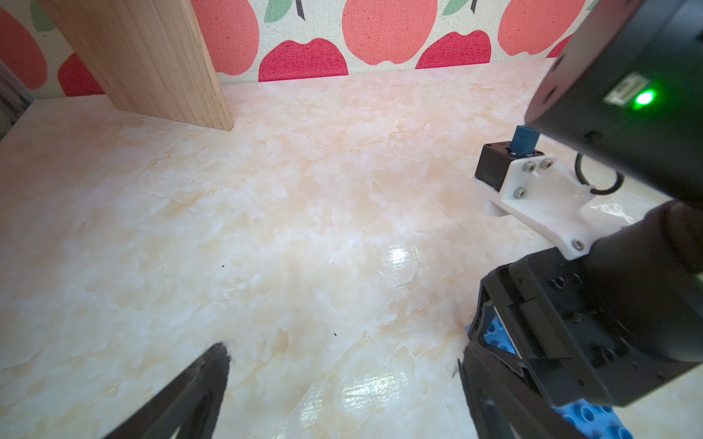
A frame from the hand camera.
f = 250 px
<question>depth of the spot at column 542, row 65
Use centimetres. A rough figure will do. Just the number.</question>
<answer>55</answer>
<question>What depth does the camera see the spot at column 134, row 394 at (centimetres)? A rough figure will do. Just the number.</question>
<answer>20</answer>
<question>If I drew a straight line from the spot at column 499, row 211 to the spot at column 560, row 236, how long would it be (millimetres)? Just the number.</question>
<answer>40</answer>
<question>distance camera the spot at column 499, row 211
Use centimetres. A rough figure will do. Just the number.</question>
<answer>17</answer>
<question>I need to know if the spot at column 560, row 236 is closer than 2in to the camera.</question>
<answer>nope</answer>
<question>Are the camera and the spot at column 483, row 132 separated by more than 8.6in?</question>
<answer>yep</answer>
